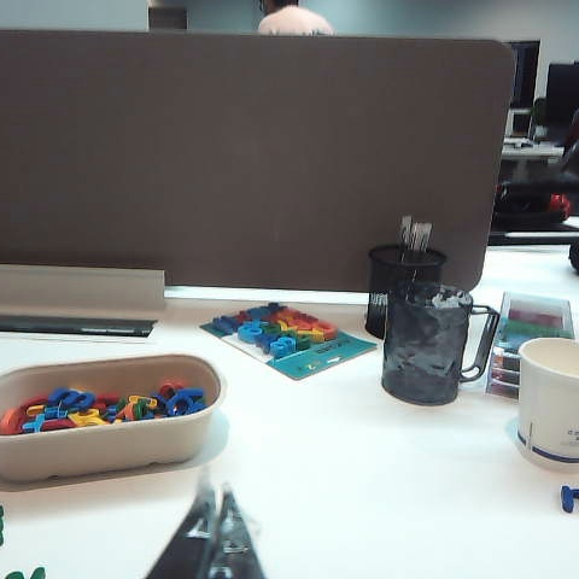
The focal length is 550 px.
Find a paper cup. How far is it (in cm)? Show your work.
Position in the image: (568, 404)
Opposite edges: (570, 470), (576, 342)
Size in the image = √((576 - 570)² + (470 - 342)²) = 128 px
True size ≈ 9.9 cm
Depth = focal length · true size / size in the image = 550 · 9.9 / 128 = 42.5 cm
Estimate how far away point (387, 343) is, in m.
0.527
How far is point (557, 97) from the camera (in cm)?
357.5
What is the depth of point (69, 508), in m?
0.371
